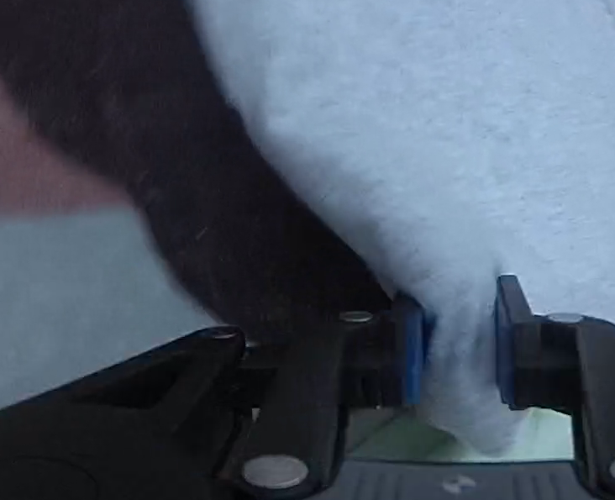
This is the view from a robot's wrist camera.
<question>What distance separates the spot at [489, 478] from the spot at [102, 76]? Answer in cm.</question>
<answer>11.8 centimeters</answer>
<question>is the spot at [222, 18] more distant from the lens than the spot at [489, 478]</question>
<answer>yes</answer>
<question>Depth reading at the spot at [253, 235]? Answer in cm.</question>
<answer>15.5 centimeters</answer>
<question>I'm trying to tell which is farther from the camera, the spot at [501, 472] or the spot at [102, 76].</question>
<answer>the spot at [102, 76]</answer>
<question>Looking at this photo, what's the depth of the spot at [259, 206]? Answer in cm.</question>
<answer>15.7 centimeters</answer>
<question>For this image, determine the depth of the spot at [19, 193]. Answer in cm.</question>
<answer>12.2 centimeters</answer>
